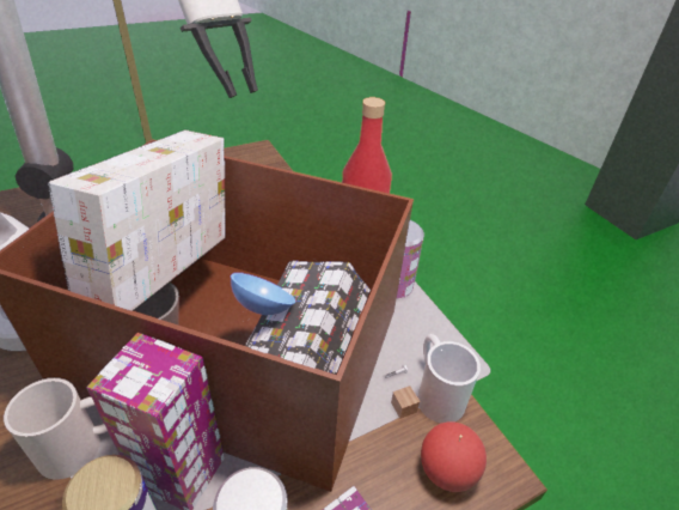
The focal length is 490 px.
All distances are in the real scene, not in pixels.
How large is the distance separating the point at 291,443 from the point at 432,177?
7.578 feet

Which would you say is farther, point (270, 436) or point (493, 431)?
point (493, 431)

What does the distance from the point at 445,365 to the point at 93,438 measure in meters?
0.446

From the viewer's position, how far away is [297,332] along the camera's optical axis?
601 mm

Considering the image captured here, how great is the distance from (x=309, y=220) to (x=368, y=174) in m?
0.112

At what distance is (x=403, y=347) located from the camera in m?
0.742

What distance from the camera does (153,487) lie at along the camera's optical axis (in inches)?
21.61

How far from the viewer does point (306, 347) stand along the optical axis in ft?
1.895

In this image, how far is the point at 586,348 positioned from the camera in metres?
1.838

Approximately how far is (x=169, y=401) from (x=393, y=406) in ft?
1.066

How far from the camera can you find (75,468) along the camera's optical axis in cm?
57.9

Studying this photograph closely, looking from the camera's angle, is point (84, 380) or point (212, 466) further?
point (84, 380)

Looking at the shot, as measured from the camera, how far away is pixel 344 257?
751mm

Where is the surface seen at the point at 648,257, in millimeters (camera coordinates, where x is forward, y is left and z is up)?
(2255, -1427, -13)

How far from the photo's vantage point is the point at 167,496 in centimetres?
54.8

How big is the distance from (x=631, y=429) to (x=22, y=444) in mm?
1707

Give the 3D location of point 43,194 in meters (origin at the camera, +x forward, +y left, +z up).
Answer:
(0.821, 0.487, 0.100)

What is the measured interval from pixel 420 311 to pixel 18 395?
0.546 m

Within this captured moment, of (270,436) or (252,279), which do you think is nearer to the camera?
(270,436)

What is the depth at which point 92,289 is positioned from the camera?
54.7 centimetres

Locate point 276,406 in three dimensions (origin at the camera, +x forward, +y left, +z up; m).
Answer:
(0.498, 0.063, -0.151)
